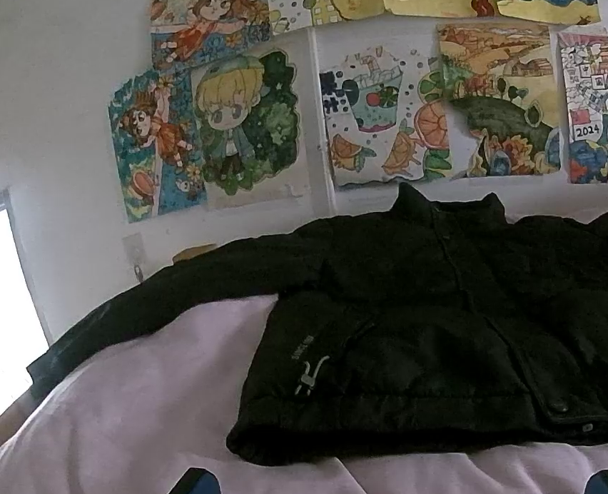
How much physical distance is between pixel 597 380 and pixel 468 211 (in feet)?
1.87

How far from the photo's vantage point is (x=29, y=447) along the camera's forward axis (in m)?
0.30

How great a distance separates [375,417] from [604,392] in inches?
6.83

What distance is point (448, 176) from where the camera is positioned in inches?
36.61

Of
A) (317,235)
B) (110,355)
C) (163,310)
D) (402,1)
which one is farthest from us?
(402,1)

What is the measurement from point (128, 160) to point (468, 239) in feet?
2.82

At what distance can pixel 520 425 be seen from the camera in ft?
0.78

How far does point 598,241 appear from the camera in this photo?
0.59 meters

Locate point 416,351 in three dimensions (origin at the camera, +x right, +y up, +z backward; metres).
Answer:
(0.089, -0.083, -0.332)

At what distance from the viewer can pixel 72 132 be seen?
43.18 inches

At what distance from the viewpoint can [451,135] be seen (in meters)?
0.91

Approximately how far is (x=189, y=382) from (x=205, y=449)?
0.11m

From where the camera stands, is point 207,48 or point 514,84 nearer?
point 514,84

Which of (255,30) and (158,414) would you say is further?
(255,30)

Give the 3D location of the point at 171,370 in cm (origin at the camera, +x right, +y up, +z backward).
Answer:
(-13.6, -11.5, -41.1)

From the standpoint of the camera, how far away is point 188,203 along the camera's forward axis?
106.8cm

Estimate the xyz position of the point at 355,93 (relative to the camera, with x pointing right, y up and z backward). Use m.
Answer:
(0.099, 0.343, -0.929)

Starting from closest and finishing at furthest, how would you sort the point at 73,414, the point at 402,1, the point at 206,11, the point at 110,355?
the point at 73,414 < the point at 110,355 < the point at 402,1 < the point at 206,11

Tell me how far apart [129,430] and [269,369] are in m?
0.13

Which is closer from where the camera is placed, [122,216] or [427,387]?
[427,387]

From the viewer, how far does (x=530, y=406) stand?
0.830 ft

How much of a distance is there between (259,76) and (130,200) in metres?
0.45

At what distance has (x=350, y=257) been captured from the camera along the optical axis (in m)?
0.67
